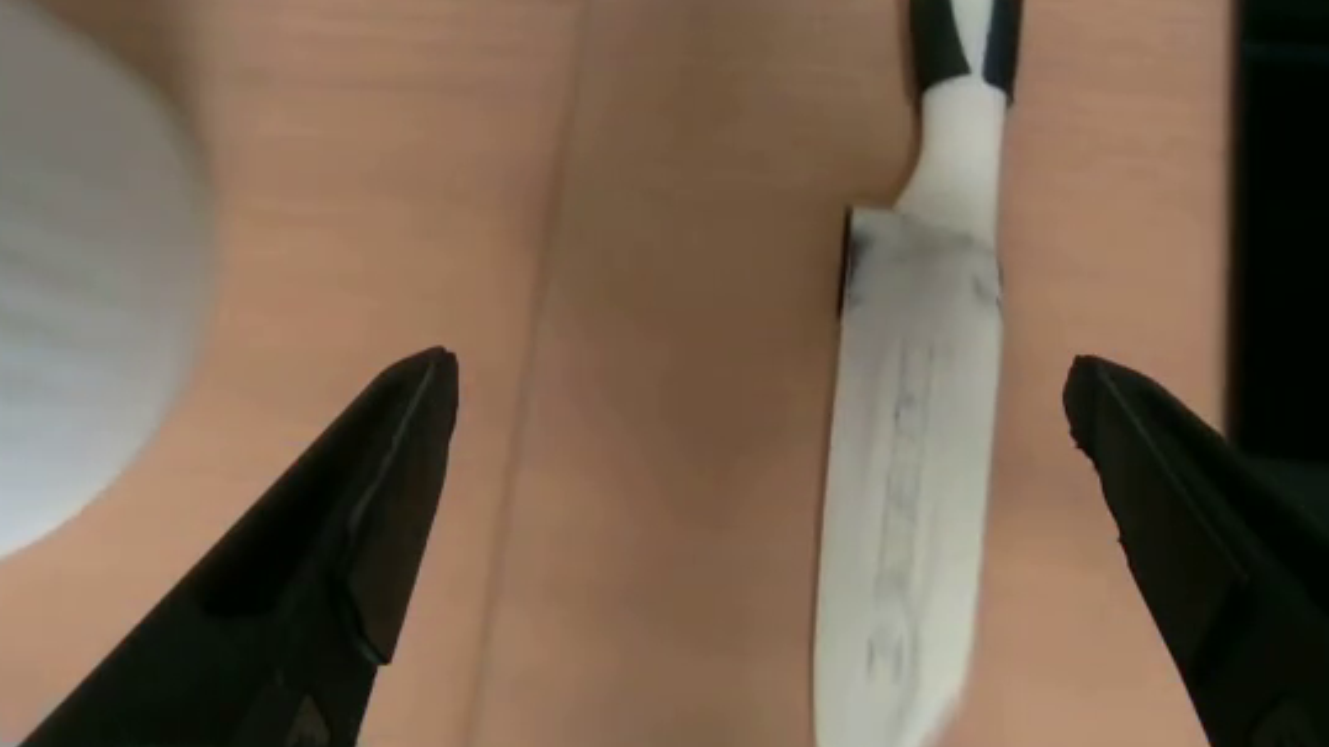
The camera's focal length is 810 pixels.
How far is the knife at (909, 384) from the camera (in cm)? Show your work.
Physical span ≈ 4.5 cm
Edge pixels: (836, 378), (996, 393)
Span in the image = sqrt((996 - 836)^2 + (393 - 378)^2) = 161 px
Depth = focal length * physical span / span in the image = 810 * 4.5 / 161 = 22.6 cm
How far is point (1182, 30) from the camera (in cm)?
25.8
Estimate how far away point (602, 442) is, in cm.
23.7
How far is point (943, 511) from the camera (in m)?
0.22
